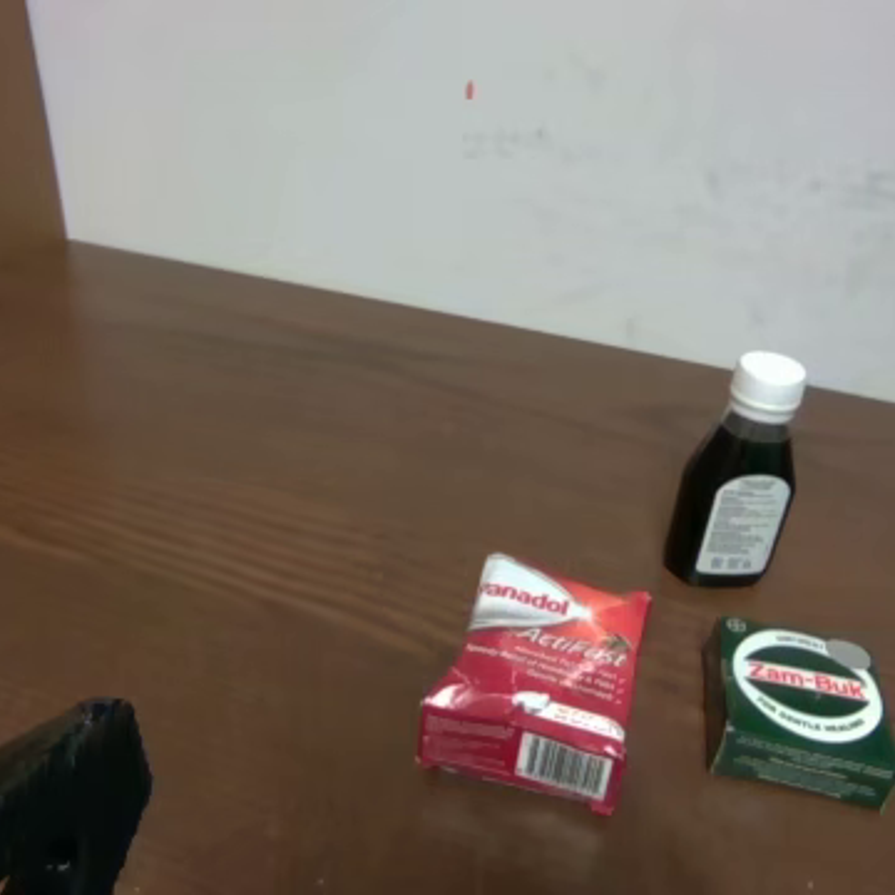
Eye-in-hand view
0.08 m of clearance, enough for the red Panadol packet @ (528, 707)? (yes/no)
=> Yes.
